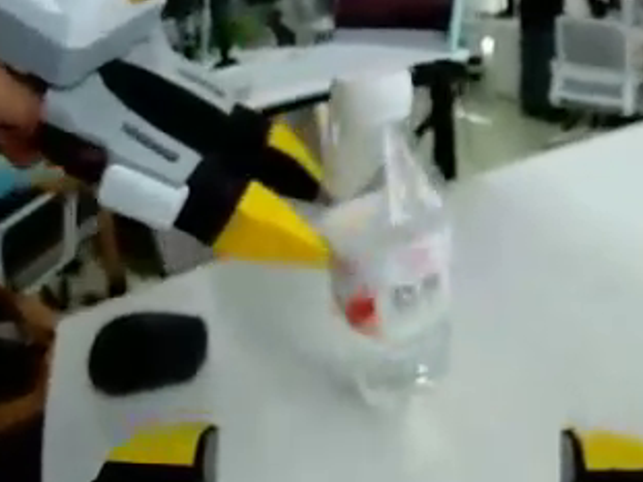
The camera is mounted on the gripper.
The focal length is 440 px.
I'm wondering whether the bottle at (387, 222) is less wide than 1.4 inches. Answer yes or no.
No.

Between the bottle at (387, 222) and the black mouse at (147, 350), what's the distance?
8.0 inches.

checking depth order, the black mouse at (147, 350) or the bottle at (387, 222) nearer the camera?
The bottle.

